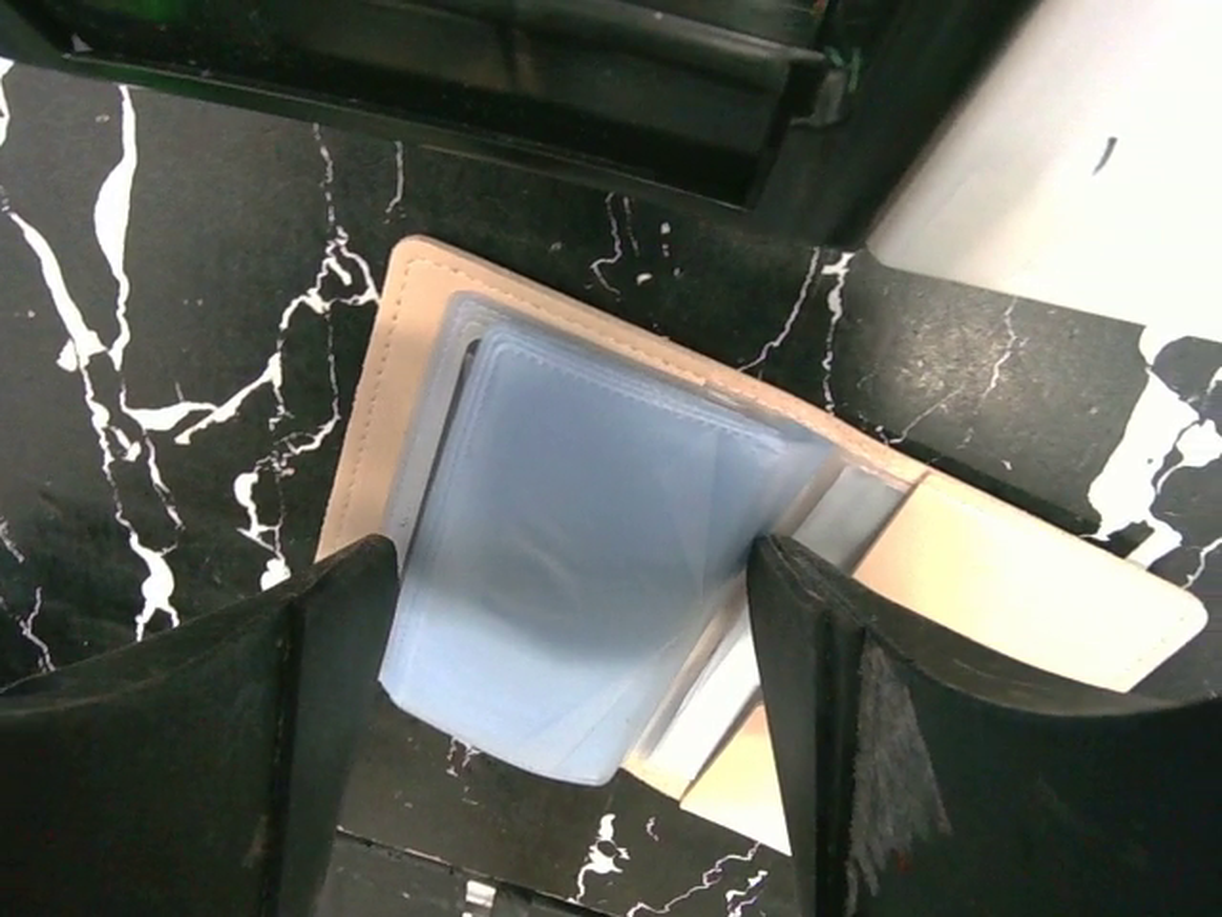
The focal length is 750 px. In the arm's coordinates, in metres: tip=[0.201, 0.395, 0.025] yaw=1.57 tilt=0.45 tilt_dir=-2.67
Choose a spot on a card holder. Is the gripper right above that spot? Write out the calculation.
Card holder: at (600, 497)
Spot straight below the gripper: (571, 550)
Gap right in the picture: about 0.007 m
Gap up in the picture: about 0.016 m
Picture right, in the arm's axes = (cos(yaw), sin(yaw)) = (cos(1.57), sin(1.57)) = (0.001, 1.000)
Picture up, in the arm's axes = (-sin(yaw), cos(yaw)) = (-1.000, 0.001)
Move = gap right * picture right + gap up * picture up = 0.007 * (0.001, 1.000) + 0.016 * (-1.000, 0.001) = (-0.016, 0.007) m
Goal = tip + move = (0.201, 0.395) + (-0.016, 0.007) = (0.185, 0.402) m
Length of the move = sqrt((-0.016)^2 + 0.007^2) = 0.017 m
Lined up (within 0.02 m)? 0.017 < 0.02, so yes
